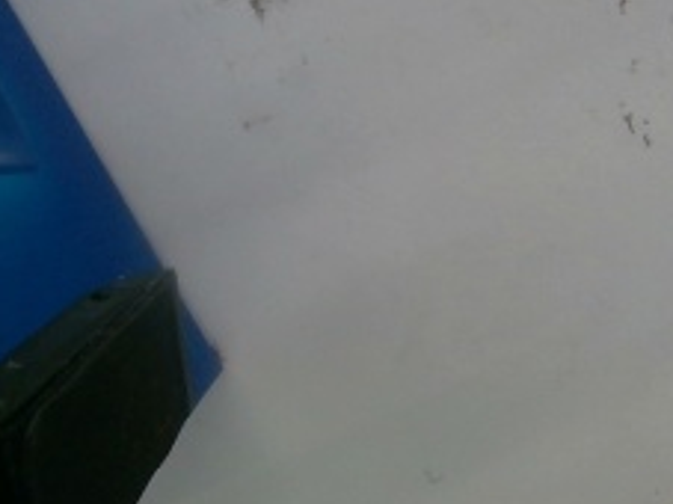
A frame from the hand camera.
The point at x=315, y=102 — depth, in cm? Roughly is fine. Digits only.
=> 24
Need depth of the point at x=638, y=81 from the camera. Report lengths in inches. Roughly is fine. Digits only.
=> 9
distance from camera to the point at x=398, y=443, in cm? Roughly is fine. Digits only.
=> 27
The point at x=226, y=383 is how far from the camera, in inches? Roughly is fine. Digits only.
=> 11
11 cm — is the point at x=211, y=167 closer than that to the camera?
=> No
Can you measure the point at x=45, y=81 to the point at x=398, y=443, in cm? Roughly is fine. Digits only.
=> 19
